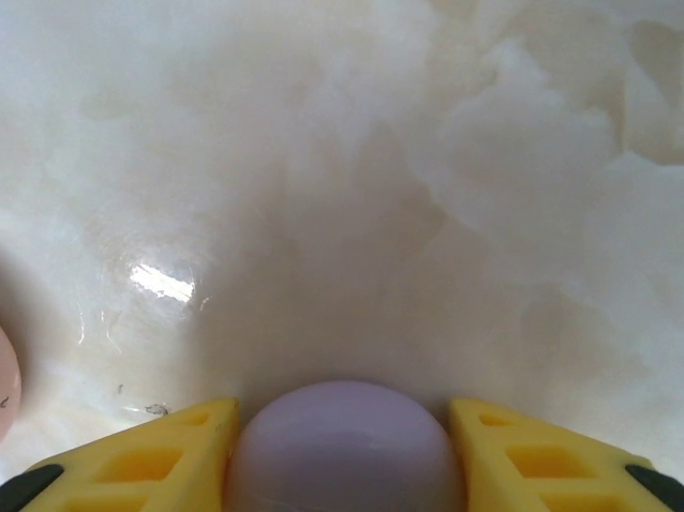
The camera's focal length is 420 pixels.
Operator: Judging from the image, how far is the surface at (182, 438) from the surface at (616, 156)?
a. 3.6 inches
b. 7.7 inches
Robot: a
Operator: Tell me the distance between the camera and the surface at (182, 438).
a. 1.7 inches
b. 2.8 inches
c. 1.0 inches
Robot: b
Operator: What depth does the camera see the surface at (252, 118) at?
a. 4.3 inches
b. 3.0 inches
Robot: b
Operator: Tell me if the surface at (426, 199) is nearer to the camera than 2.3 inches.
a. No
b. Yes
Robot: a
Operator: Tell me the distance from the viewpoint to the surface at (616, 156).
a. 3.0 inches
b. 5.4 inches
Robot: a
Operator: How far back from the lens is the surface at (202, 137)?
a. 1.7 inches
b. 0.9 inches
c. 3.0 inches
d. 5.5 inches
Robot: c
